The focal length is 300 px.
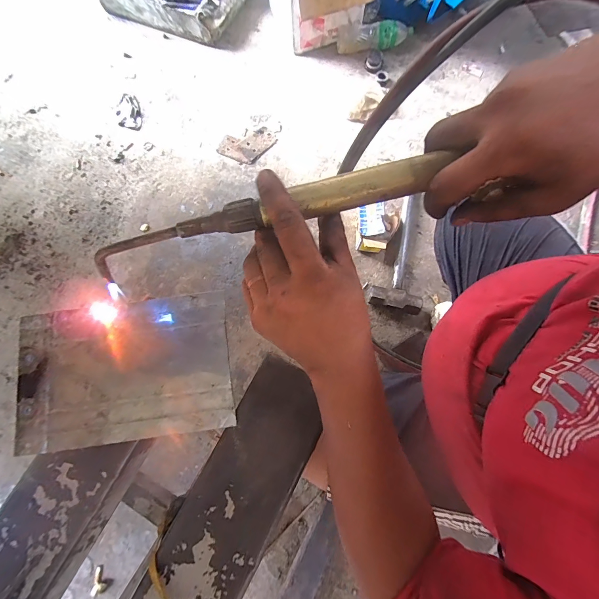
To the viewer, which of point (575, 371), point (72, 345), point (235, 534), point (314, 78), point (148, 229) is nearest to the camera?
point (575, 371)

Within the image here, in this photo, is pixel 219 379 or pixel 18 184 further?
pixel 18 184

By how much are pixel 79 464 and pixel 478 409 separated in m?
0.440

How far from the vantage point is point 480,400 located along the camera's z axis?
317 millimetres

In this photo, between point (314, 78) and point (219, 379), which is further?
point (314, 78)

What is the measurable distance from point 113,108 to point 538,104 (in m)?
1.291

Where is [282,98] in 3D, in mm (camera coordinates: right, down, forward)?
(-58, -695, 1034)

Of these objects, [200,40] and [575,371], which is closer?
[575,371]

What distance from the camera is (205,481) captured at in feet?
1.056

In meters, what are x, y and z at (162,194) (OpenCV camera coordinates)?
(-0.446, -0.341, 0.971)

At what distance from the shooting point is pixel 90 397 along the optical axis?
1.134 ft

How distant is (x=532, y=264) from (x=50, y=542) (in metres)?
0.636

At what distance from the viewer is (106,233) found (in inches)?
37.43

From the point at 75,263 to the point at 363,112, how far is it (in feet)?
3.430

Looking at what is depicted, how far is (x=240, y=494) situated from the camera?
31.6 centimetres

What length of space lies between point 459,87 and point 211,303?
1.172 metres

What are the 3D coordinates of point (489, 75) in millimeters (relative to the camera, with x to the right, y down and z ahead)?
(659, -776, 1033)

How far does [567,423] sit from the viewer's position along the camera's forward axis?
0.196 m

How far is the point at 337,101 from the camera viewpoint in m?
1.013

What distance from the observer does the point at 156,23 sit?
1087 millimetres

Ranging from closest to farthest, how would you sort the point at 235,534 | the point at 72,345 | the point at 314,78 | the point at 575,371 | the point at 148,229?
the point at 575,371 < the point at 235,534 < the point at 72,345 < the point at 148,229 < the point at 314,78

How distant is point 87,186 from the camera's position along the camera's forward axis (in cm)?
98.4

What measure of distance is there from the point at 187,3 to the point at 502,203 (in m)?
1.426
